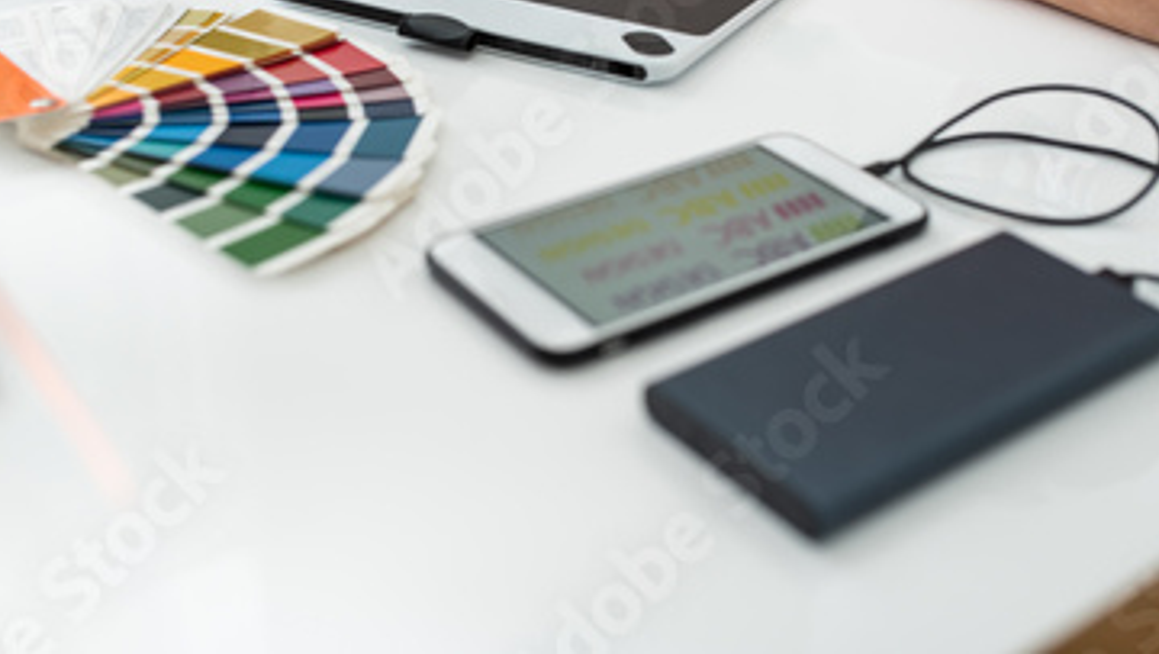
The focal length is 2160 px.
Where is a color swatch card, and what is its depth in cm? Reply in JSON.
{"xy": [252, 133], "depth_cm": 78.8}
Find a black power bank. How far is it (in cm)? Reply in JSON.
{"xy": [909, 378], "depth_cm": 67.4}
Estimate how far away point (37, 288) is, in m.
0.727
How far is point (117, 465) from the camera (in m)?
0.663
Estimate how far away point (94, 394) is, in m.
0.688
